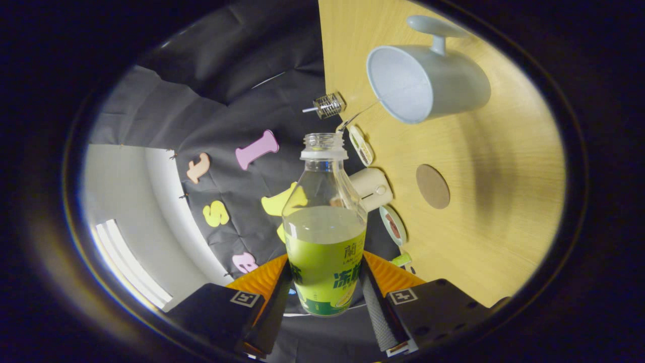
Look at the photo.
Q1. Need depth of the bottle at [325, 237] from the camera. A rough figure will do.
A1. Around 9 centimeters

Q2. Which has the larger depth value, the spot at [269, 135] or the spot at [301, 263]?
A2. The spot at [269, 135]

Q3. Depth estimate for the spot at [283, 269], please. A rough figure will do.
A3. Around 10 centimeters

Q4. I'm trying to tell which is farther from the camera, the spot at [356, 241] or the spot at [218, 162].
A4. The spot at [218, 162]

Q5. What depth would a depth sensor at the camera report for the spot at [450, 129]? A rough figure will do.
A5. Around 16 centimeters

